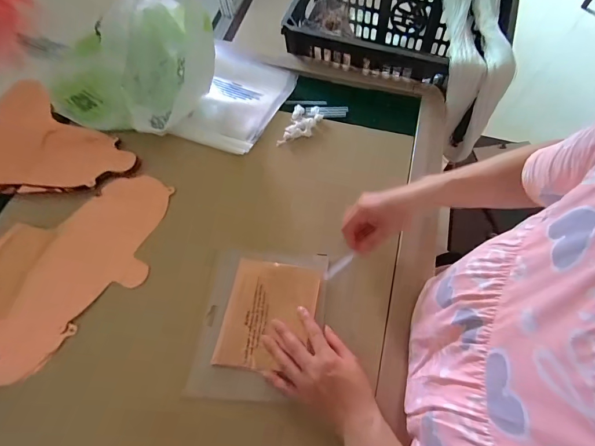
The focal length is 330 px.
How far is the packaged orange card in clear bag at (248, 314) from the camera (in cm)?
44.1
